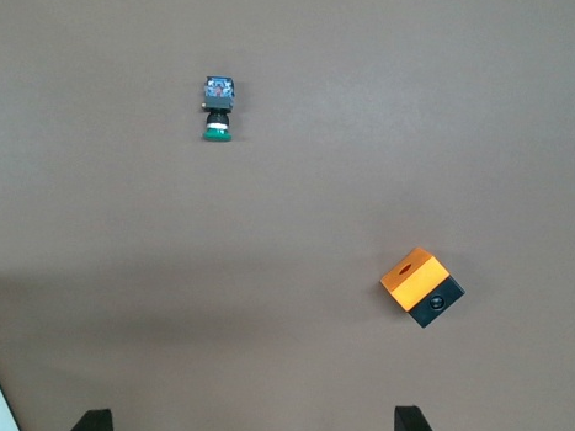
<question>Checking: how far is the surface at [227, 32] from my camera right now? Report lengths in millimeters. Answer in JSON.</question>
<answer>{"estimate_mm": 642}</answer>
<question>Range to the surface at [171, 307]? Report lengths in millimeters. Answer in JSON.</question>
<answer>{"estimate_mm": 677}</answer>
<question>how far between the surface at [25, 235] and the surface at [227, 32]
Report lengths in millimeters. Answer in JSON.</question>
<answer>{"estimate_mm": 398}</answer>
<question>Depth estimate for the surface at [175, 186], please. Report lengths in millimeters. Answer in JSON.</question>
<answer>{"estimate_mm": 661}</answer>
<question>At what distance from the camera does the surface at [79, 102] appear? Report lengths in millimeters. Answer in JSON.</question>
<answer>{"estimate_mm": 651}</answer>
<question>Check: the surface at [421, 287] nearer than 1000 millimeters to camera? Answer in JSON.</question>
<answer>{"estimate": true}</answer>
